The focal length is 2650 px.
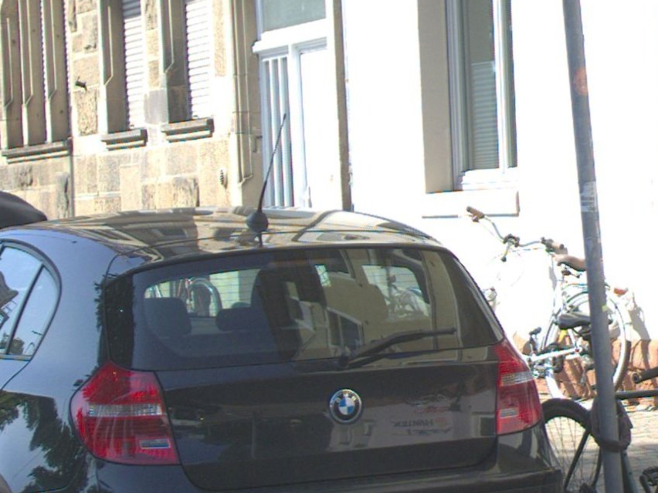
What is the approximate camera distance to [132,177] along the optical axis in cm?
2429

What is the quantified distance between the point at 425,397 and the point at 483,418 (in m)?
0.29

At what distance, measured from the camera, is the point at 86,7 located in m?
26.1

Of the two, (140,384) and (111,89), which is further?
(111,89)

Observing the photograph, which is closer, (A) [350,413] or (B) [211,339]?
(A) [350,413]

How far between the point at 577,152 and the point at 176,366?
8409 mm

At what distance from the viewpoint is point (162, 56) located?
78.1ft

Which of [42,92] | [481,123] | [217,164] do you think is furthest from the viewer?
[42,92]

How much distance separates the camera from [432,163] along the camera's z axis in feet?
57.7

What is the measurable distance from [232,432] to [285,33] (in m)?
13.5

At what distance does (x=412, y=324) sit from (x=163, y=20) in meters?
16.2

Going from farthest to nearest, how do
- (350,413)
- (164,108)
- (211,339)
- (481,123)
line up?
(164,108), (481,123), (211,339), (350,413)

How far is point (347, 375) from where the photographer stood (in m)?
7.51

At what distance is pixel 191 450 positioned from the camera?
7.37 metres

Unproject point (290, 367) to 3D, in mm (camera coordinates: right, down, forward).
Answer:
(-109, 344, 7569)

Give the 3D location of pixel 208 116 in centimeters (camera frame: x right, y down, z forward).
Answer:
(-102, -110, 2245)

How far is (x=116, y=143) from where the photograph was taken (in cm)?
2478

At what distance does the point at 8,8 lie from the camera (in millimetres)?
28630

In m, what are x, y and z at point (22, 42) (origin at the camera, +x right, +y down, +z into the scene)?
(-3.21, -2.14, 27.97)

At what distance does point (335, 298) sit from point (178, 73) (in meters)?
14.0

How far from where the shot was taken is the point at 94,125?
26065 mm

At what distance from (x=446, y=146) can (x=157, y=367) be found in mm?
10019

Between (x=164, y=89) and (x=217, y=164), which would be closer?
(x=217, y=164)
